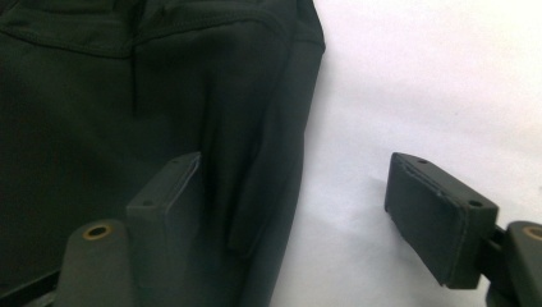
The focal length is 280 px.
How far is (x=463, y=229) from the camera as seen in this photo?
2.52 inches

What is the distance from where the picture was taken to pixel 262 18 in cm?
13.7

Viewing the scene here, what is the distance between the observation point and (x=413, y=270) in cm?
10.2

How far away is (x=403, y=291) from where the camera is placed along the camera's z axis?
0.327ft

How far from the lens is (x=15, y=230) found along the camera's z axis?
130 mm

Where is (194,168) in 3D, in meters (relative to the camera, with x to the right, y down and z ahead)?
(-0.025, 0.005, 0.091)

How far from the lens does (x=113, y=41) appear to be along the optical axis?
172mm

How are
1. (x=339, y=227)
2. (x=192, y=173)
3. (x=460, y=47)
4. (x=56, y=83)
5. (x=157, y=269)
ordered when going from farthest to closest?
(x=56, y=83) > (x=460, y=47) > (x=339, y=227) > (x=192, y=173) > (x=157, y=269)

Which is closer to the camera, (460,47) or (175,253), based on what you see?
(175,253)

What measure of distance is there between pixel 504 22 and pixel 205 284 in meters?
0.192

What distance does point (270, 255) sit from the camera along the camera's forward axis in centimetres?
9.3

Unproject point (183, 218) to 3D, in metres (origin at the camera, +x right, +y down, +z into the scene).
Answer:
(-0.024, 0.018, 0.078)

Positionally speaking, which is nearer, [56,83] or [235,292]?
[235,292]

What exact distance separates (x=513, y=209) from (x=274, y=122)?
0.094 meters

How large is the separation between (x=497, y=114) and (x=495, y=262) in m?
0.086

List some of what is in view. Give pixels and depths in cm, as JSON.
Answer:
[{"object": "garment", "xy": [96, 96], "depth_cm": 16.2}]

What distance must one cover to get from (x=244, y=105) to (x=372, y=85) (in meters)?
0.064

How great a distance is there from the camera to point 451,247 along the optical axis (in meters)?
0.067
